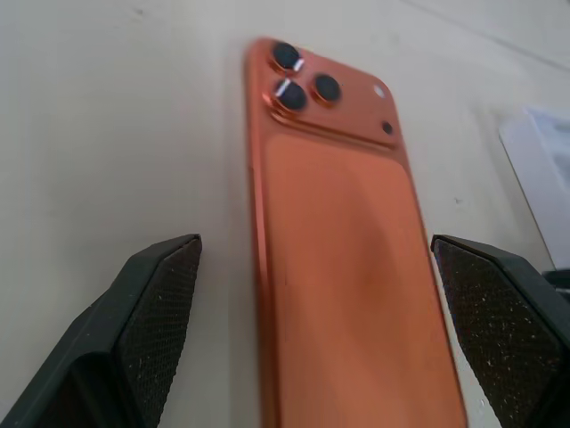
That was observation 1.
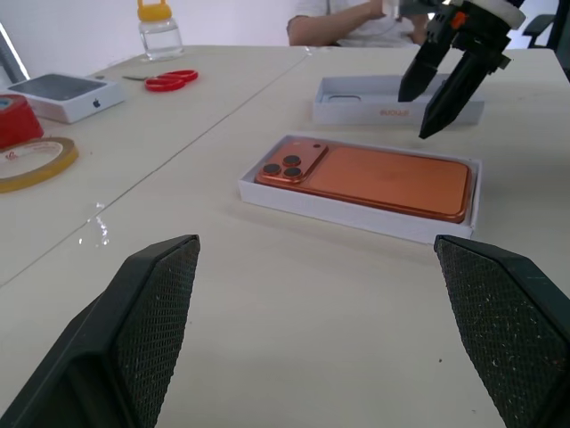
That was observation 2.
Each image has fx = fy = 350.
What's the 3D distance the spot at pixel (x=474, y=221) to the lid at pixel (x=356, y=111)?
about 196 millimetres
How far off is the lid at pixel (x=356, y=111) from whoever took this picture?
about 372 millimetres
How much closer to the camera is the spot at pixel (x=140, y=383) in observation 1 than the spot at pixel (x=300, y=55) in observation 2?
576 millimetres
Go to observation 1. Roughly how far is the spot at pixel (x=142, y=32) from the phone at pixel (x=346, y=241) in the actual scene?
about 102 millimetres
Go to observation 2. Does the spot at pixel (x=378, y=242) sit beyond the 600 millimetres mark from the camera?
no
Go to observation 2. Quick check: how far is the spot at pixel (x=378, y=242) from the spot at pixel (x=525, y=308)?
about 168 millimetres
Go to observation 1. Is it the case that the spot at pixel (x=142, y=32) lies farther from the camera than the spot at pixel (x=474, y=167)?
no
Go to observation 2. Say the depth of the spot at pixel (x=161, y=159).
about 358 millimetres
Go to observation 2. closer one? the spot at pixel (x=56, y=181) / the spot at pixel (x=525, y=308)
the spot at pixel (x=525, y=308)
